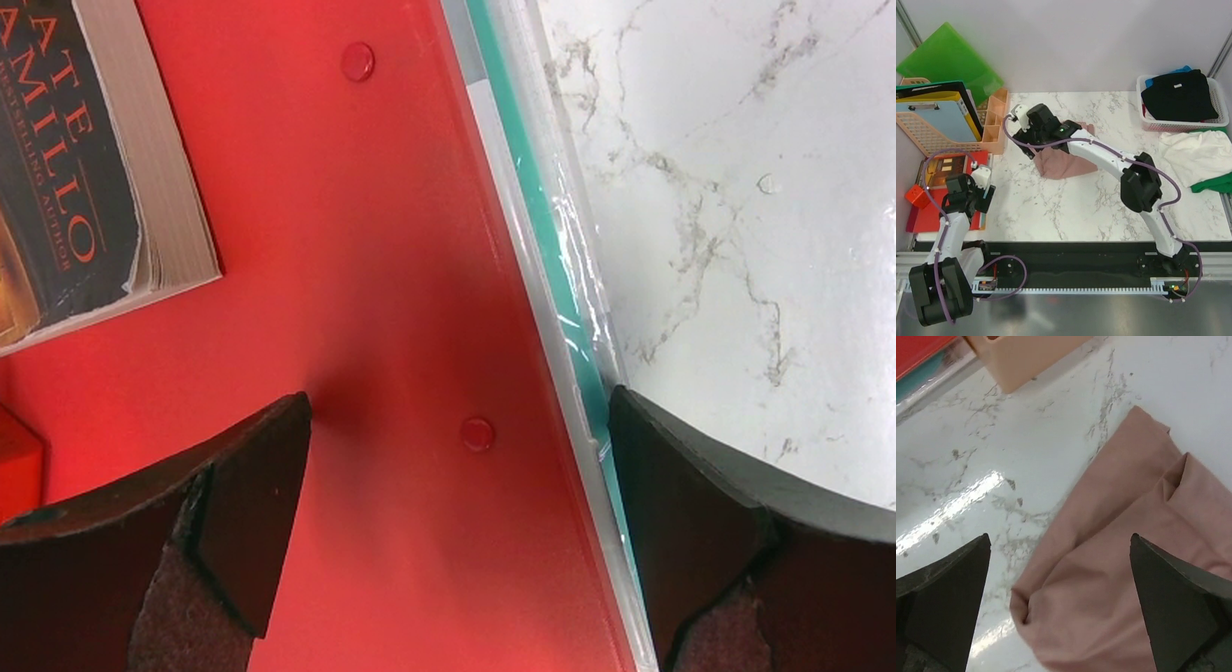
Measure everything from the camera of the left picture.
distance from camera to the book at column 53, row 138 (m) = 0.15
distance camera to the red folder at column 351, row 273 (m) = 0.15
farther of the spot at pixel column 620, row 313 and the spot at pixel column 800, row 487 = spot at pixel column 620, row 313
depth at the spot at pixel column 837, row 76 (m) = 0.13
